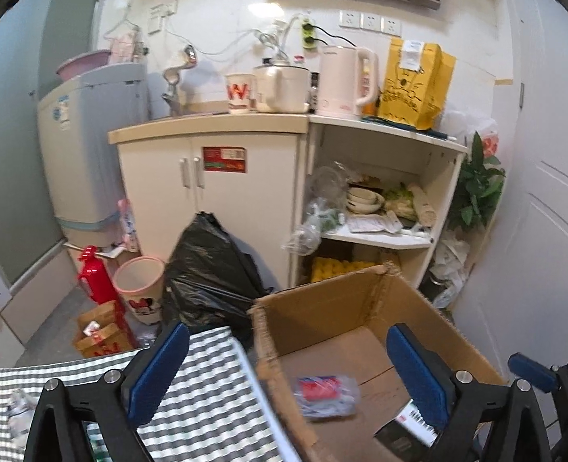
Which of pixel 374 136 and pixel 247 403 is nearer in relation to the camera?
pixel 247 403

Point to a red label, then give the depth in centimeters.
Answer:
(326, 389), 26.8 centimeters

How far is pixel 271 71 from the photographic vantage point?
0.577 metres

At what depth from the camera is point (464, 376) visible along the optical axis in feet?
0.195

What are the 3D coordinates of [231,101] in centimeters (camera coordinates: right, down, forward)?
(-15.6, -39.3, 66.8)

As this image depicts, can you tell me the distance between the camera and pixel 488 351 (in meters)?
0.639

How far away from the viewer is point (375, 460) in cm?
21.2

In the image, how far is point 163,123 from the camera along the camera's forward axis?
0.677 m

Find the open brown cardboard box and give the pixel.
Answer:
(329, 300)

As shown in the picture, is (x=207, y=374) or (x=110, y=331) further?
(x=110, y=331)

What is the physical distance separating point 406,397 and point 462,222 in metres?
0.727

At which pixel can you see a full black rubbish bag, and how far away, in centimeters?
(208, 276), 76.3 centimeters

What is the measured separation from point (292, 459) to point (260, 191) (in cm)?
67.4

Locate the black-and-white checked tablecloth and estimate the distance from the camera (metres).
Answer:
[200, 417], 0.238 metres

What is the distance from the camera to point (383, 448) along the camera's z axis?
0.227 metres

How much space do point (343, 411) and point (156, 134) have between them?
866 mm

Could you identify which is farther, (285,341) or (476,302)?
(476,302)

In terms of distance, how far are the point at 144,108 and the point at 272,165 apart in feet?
2.602

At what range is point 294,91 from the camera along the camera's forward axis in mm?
643

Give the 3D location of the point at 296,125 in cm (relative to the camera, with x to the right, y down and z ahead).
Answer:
(3.1, -27.8, 61.4)

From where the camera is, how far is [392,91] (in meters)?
0.677

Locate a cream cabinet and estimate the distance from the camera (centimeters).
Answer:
(211, 187), 77.1 centimeters

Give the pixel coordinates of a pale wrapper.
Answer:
(16, 405)
